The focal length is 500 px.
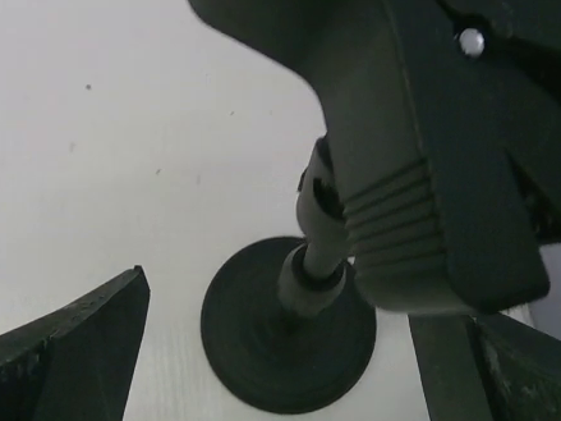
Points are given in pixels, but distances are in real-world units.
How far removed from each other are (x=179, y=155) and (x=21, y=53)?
5.77 inches

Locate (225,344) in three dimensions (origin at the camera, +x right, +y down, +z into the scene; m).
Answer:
(-0.033, 0.081, 0.302)

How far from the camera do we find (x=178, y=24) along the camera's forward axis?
15.55 inches

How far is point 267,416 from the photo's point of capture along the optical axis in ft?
0.981

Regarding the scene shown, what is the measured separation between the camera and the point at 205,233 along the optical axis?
13.26 inches

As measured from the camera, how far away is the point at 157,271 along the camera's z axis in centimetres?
32.6

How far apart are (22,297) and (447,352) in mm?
286

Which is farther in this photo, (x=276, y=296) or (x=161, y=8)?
(x=161, y=8)

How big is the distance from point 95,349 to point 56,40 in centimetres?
33.9

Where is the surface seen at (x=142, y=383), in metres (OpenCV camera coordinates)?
(-0.083, 0.103, 0.301)

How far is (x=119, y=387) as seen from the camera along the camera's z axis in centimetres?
12.8

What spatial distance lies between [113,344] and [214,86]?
0.929 ft

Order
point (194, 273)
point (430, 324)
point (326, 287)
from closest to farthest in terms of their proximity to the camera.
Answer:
point (430, 324) < point (326, 287) < point (194, 273)

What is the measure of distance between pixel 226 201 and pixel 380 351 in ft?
0.464

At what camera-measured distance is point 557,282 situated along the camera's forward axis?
1.077 feet

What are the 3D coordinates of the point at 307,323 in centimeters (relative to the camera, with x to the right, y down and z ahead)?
(1.6, 6.9, 30.5)

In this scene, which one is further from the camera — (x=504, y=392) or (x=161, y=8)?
(x=161, y=8)

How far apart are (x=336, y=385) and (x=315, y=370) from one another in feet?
0.053

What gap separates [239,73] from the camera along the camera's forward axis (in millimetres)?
383

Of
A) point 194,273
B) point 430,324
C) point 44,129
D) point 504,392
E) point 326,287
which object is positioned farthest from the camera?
point 44,129

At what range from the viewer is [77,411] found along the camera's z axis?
0.340 ft

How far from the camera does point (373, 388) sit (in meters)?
0.308

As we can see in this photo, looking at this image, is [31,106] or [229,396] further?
[31,106]
